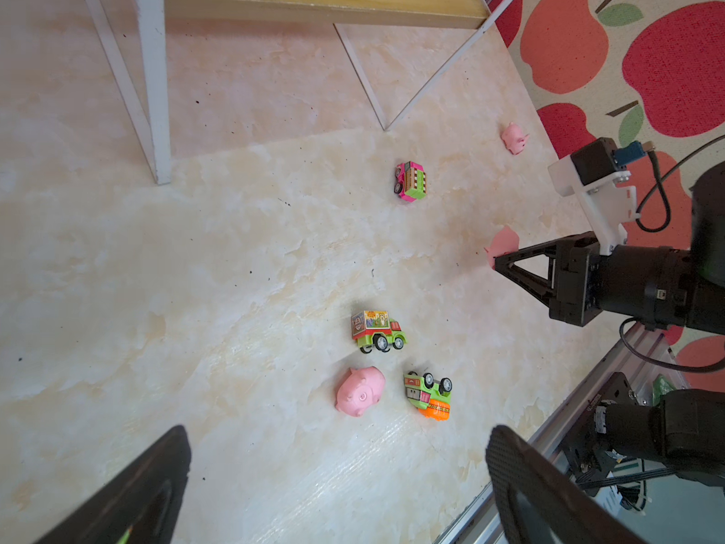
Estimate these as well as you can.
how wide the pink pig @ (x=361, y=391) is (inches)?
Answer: About 1.4 inches.
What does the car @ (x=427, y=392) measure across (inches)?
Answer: About 1.8 inches.
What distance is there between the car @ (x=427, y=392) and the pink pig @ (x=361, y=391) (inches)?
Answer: About 3.0 inches.
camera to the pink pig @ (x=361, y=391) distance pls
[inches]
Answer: About 10.9 inches.
